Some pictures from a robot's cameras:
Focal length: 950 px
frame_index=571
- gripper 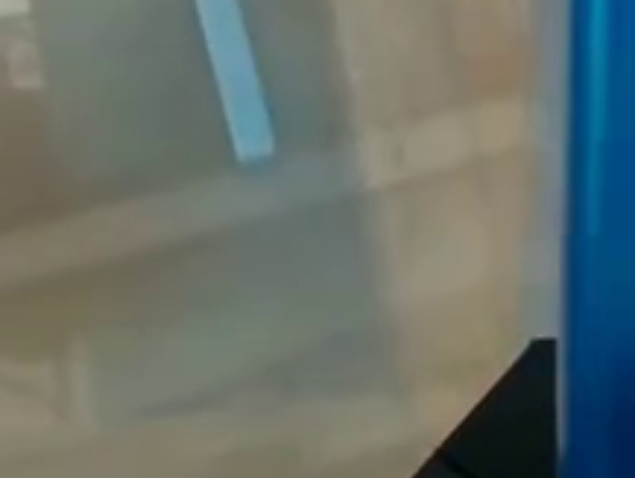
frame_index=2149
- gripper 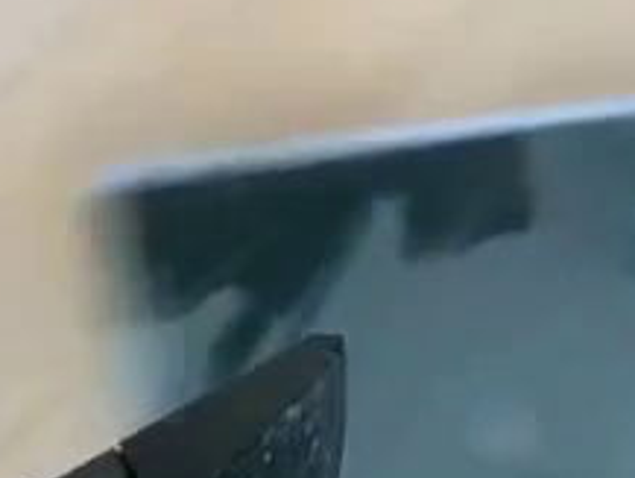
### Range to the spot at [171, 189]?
That's 0.173 m.

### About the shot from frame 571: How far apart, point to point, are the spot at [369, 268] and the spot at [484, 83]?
0.057 m

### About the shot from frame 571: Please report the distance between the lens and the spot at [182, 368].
Around 0.225 m.

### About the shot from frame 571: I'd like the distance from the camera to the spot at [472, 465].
I'd estimate 0.073 m.

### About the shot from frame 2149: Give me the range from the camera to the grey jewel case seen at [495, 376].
Around 0.185 m.

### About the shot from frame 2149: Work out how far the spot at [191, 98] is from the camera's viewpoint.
0.170 m or so.

